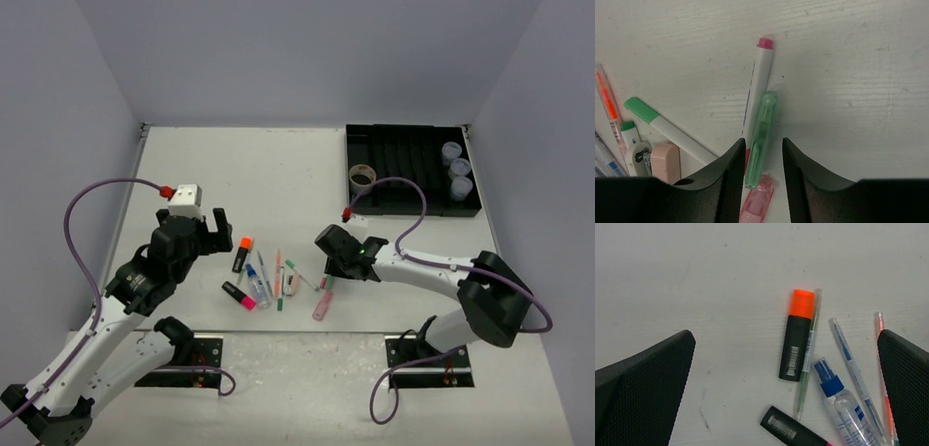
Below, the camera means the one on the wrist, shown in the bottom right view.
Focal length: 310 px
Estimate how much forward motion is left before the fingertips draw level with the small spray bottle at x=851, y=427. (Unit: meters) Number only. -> 0.035
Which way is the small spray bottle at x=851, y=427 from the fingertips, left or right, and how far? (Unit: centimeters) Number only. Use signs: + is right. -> 6.3
